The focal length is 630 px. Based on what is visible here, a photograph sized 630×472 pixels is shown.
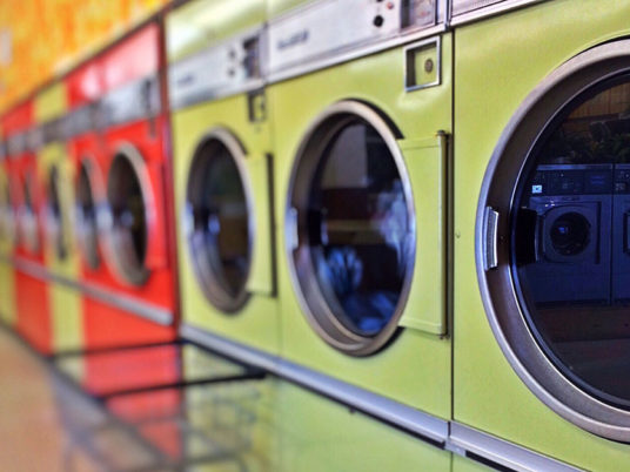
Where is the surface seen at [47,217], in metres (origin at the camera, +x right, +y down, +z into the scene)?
(-1.85, -0.13, 4.34)

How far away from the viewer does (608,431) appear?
3.46 ft

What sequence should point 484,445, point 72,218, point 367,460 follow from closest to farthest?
point 484,445
point 367,460
point 72,218

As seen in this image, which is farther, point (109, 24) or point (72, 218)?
point (72, 218)

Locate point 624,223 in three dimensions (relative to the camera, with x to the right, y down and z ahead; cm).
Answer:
(54, -2, 110)

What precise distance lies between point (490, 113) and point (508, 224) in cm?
22

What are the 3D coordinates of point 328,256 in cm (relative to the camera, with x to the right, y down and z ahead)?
(4, 6, 189)

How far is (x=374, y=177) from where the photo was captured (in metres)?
1.70

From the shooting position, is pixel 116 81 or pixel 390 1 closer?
pixel 390 1

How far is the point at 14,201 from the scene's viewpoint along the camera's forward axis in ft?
17.6

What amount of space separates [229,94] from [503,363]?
1371 millimetres

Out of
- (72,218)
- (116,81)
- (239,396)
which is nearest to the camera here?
(239,396)

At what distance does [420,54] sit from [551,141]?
38 cm

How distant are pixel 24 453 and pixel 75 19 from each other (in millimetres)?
2362

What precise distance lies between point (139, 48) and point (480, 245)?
6.95 feet

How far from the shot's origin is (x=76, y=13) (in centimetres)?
355

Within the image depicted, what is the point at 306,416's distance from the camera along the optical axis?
192cm

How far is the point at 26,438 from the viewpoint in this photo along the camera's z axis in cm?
327

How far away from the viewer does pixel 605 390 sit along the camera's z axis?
3.61 ft

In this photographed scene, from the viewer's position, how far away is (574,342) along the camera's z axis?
3.81ft

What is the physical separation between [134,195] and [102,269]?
53 centimetres

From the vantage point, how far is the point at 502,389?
1258mm

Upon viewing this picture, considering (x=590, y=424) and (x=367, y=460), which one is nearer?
(x=590, y=424)
